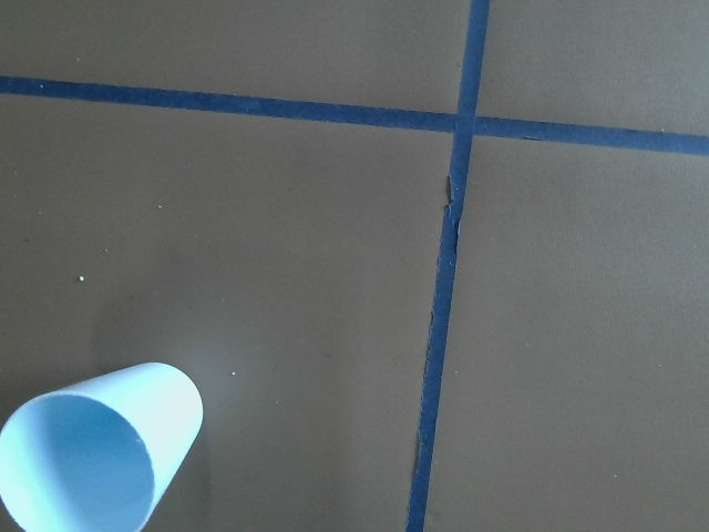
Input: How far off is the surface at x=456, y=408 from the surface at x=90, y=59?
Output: 291 mm
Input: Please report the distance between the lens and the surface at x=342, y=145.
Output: 286 mm
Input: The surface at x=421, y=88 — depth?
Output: 280 mm
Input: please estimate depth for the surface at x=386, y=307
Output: 292 mm
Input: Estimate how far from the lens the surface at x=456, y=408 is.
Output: 294 mm
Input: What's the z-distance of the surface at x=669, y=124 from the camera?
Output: 271 mm
